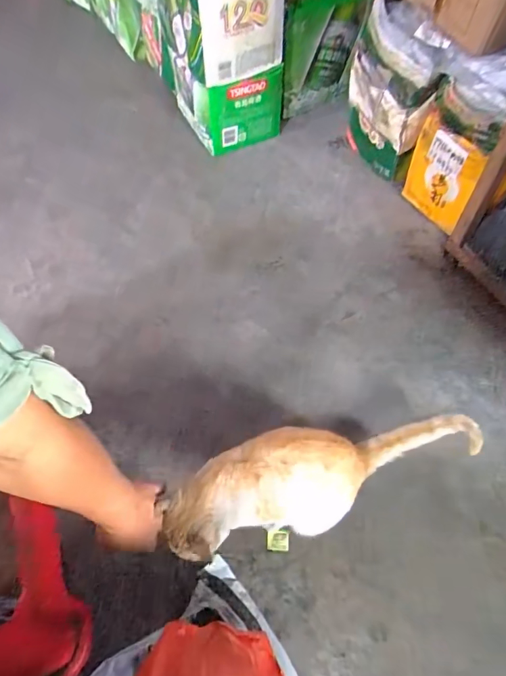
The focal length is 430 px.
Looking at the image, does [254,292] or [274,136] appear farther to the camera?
[274,136]

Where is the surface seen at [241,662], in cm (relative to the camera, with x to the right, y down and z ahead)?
(-1.0, 27.0, 35.6)

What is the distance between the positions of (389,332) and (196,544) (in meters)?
0.615

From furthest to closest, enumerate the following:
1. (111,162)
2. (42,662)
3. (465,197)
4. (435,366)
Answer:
1. (111,162)
2. (465,197)
3. (435,366)
4. (42,662)

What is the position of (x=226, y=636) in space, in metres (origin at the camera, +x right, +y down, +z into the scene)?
(-0.024, 0.275, 0.394)

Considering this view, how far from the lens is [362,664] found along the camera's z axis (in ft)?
2.093

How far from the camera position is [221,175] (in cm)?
131.2

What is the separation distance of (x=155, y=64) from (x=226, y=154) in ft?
1.204

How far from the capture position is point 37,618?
2.181ft

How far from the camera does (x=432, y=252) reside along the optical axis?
104.3 cm

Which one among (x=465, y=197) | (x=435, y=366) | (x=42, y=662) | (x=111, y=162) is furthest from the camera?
(x=111, y=162)

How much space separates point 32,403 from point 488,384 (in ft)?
2.747

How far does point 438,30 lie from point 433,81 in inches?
3.48

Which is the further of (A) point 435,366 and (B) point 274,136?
(B) point 274,136

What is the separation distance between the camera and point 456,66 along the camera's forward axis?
33.51 inches

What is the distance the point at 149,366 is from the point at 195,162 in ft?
2.457

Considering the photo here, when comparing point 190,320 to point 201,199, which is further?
point 201,199

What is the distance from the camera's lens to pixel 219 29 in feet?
3.085

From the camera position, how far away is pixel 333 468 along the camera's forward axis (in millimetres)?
590

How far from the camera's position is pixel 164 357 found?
91.3 centimetres

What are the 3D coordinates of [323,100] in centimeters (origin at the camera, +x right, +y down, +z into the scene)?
(21.3, -72.0, 129.6)

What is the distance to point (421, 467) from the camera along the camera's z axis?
0.754m

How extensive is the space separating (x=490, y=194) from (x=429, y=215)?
158 mm
